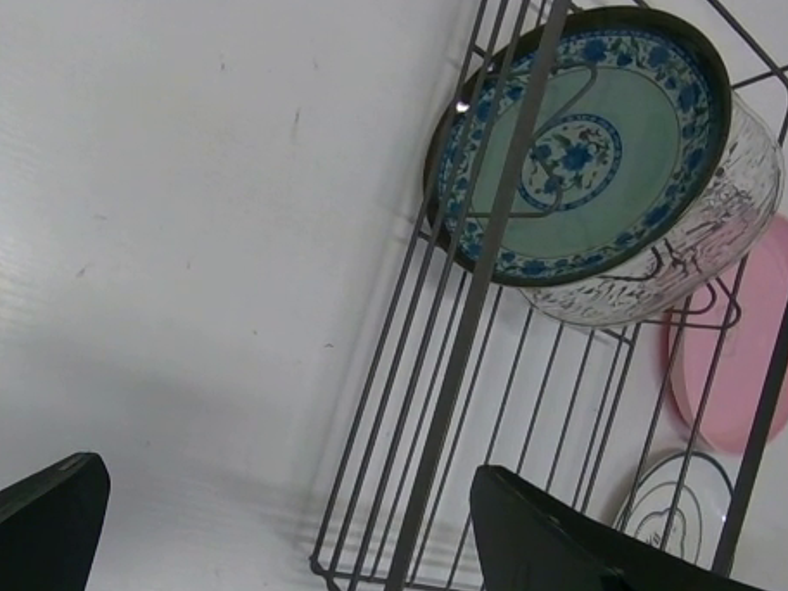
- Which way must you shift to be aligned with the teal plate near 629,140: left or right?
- Right, no doubt.
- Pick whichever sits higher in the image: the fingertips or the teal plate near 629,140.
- The teal plate near 629,140 is higher in the image.
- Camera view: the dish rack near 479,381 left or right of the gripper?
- Right, no doubt.
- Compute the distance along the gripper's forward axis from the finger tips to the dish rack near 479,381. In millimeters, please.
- It's 203 millimeters.
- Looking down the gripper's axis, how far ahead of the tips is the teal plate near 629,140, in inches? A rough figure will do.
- That'd be 9 inches.
